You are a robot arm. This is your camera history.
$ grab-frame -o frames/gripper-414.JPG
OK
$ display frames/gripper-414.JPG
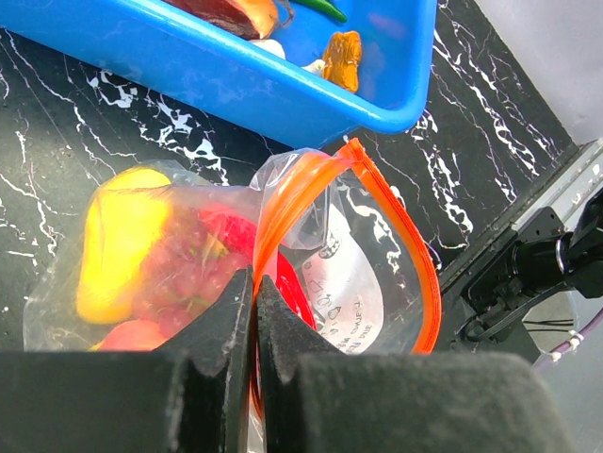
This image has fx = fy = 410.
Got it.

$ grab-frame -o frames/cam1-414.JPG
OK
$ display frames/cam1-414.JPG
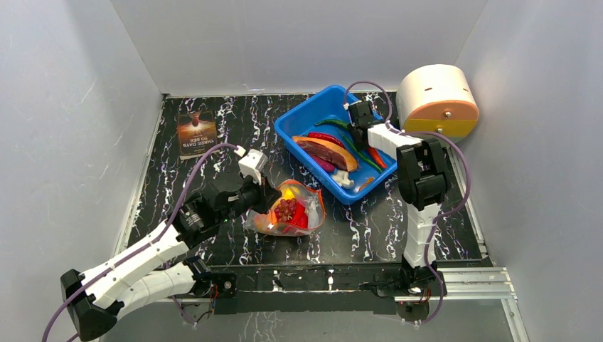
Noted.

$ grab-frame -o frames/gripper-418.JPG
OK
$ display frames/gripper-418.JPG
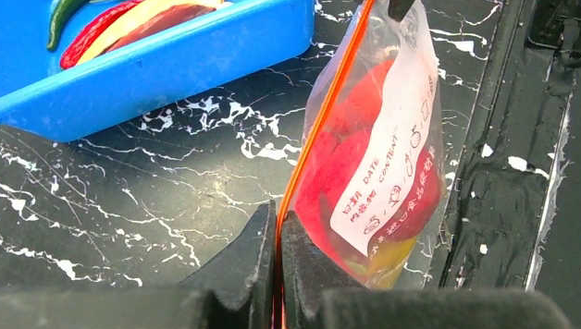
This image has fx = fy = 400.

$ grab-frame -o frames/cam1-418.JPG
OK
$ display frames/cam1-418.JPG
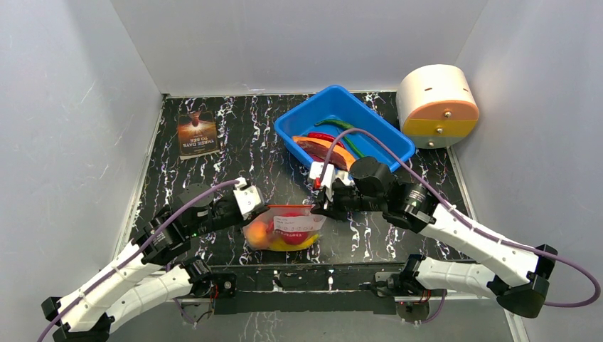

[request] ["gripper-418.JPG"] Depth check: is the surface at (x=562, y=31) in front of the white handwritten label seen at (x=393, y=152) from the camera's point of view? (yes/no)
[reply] No.
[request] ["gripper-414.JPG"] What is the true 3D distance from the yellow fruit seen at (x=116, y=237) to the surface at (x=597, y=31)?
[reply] I'd say 64.5 cm.
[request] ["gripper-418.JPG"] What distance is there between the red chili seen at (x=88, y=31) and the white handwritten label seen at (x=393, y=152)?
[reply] 45.0 cm or so.
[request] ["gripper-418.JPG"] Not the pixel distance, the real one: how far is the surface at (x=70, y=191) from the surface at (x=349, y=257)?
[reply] Looks like 38.1 cm.
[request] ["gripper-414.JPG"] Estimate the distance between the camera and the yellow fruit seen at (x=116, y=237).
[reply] Its depth is about 26.1 cm.
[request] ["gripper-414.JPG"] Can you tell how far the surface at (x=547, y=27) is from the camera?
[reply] That's 59.7 cm.
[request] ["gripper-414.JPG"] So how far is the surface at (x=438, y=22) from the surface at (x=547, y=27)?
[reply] Best guess: 16.0 cm.
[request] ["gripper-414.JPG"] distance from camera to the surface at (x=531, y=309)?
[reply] Estimated at 49.6 cm.
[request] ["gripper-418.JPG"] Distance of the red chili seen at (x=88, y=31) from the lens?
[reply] About 48.8 cm from the camera.
